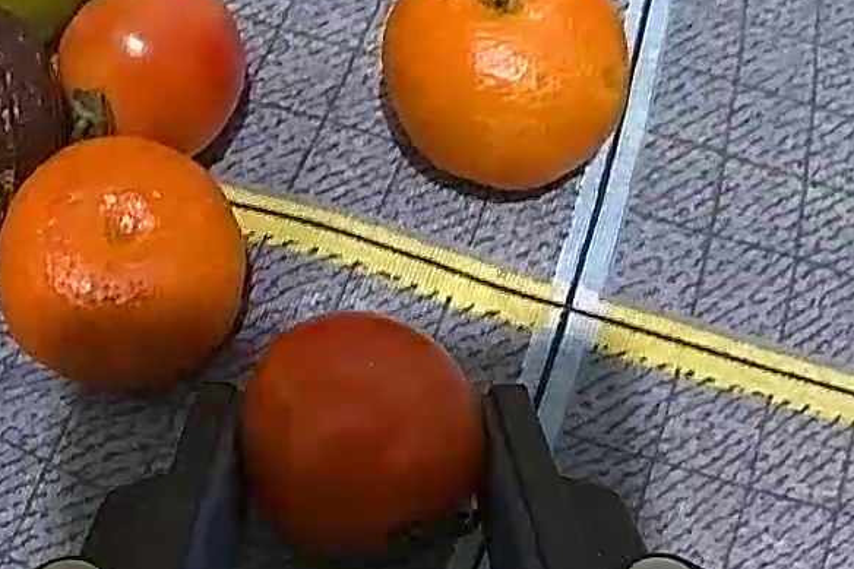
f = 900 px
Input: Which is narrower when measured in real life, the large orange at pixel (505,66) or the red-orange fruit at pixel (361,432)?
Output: The red-orange fruit.
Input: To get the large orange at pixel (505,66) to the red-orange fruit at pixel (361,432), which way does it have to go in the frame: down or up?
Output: Down.
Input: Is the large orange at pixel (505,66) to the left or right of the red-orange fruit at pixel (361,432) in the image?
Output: Right.
